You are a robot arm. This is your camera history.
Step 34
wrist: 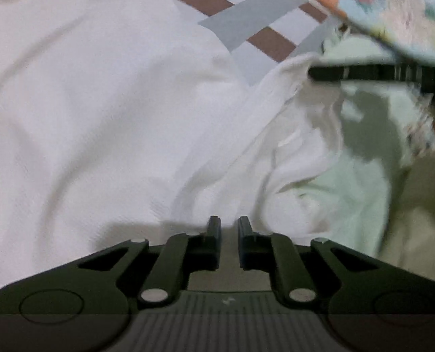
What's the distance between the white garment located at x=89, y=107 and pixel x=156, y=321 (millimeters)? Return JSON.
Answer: {"value_mm": 189}
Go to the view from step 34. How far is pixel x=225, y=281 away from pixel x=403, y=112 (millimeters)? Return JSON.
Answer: {"value_mm": 375}
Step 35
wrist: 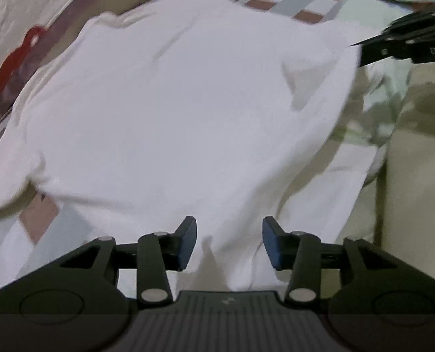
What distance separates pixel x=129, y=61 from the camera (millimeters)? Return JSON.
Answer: {"value_mm": 397}
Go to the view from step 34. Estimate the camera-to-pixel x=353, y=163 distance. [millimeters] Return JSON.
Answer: {"value_mm": 241}
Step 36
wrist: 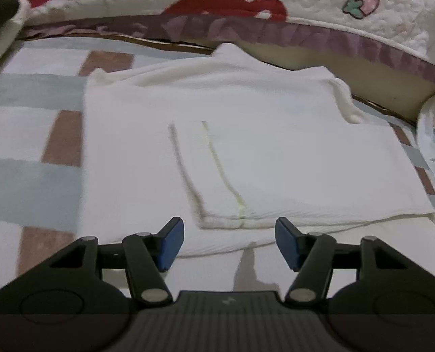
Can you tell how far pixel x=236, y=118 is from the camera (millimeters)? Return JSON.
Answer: {"value_mm": 308}
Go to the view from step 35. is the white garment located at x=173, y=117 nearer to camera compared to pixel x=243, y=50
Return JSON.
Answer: {"value": true}
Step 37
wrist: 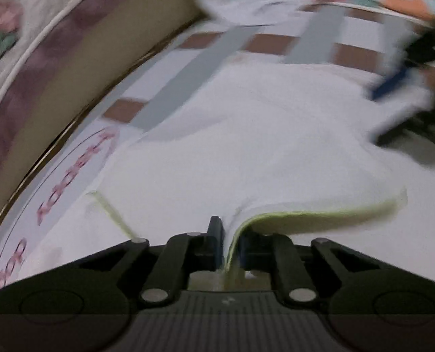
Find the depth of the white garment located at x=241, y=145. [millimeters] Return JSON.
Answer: {"value_mm": 227}
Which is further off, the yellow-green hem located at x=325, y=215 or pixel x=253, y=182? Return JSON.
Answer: {"value": "pixel x=253, y=182"}
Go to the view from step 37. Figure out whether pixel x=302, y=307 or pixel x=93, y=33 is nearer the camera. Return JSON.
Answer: {"value": "pixel x=302, y=307"}
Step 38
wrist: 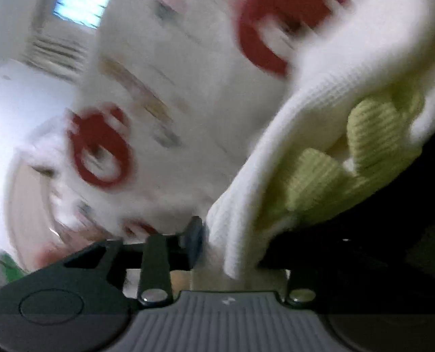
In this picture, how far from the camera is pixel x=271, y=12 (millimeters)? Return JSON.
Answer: {"value_mm": 370}
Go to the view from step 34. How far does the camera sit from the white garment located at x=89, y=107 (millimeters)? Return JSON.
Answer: {"value_mm": 190}
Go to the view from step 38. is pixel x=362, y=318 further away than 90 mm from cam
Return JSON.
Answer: {"value": false}
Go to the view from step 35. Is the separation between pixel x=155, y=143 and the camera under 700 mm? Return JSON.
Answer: {"value": true}
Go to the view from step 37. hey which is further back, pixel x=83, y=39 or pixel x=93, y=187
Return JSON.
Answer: {"value": "pixel x=83, y=39"}
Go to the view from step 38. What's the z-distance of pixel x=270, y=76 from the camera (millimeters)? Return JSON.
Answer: {"value_mm": 428}
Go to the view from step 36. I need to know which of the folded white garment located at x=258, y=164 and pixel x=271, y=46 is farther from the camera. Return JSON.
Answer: {"value": "pixel x=271, y=46"}
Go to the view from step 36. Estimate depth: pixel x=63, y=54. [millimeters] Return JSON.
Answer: {"value_mm": 286}
